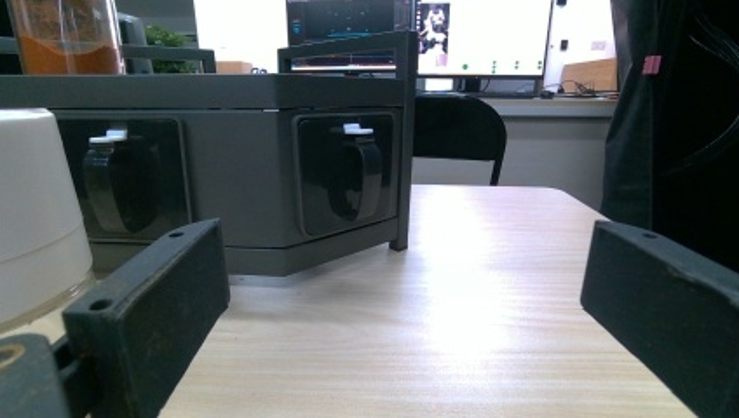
Prompt: How far do you reckon the surface at <304, 396> is from the surface at <372, 279>? Give it in mm. Return JSON.
Response: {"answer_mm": 105}

Prompt: How far off is the surface at <366, 328> from whoever took this picture? Give it in mm. Return JSON.
Response: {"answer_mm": 196}

Prompt: Tell me the distance between the surface at <248, 371> and the surface at <366, 328>. Give it in mm. Return JSON.
Response: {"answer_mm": 61}

Prompt: depth of the surface at <720, 60>
Give it in mm. Return JSON.
Response: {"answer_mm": 1087}

Prompt: Checking: how far is the surface at <720, 60> from the surface at <705, 171>? Give it in mm. Return JSON.
Response: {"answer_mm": 319}

Prompt: For my depth test, please say which of the surface at <372, 279> and the surface at <635, 51> is the farther object. Return JSON.
Response: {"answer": "surface at <635, 51>"}

Prompt: At what distance from the camera does the surface at <705, 171> appear? Give it in mm. Return JSON.
Response: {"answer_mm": 1130}

Prompt: What depth does the camera see the surface at <248, 371> at? Give it in mm. Return JSON.
Response: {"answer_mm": 163}

